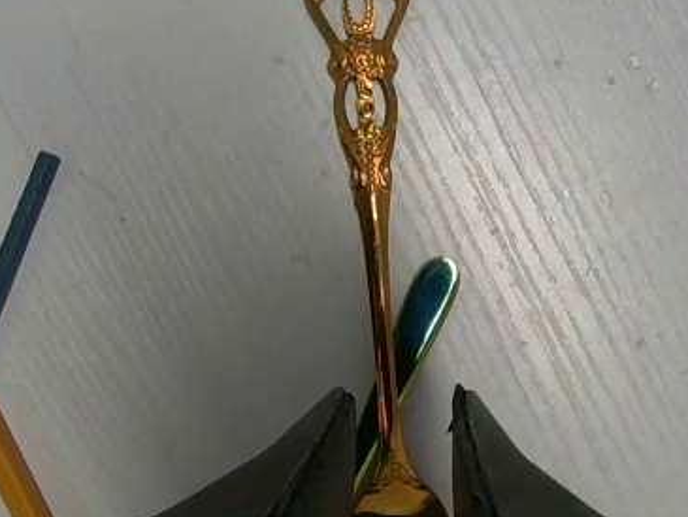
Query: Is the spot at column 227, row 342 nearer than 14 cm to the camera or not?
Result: No
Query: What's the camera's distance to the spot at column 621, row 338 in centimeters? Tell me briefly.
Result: That's 18.2 cm.
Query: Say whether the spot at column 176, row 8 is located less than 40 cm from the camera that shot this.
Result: Yes
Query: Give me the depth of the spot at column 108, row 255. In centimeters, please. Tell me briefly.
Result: Somewhere near 19.0 cm.
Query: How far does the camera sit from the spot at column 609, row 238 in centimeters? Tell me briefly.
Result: Close to 18.2 cm.
